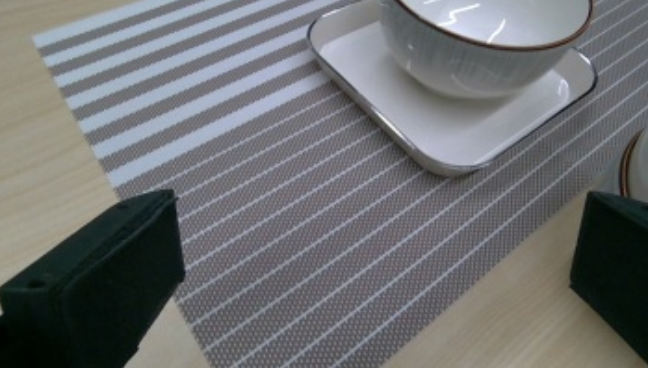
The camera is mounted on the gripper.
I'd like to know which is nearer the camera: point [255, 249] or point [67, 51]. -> Point [255, 249].
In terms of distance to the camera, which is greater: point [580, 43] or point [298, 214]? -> Point [580, 43].
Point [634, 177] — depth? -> Roughly 148 millimeters.
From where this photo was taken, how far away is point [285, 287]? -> Roughly 193 millimeters.
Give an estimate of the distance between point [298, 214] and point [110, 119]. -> Roughly 130 millimeters.
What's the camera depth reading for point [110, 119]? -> Roughly 245 millimeters.
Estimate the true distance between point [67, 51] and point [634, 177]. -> Roughly 331 millimeters.
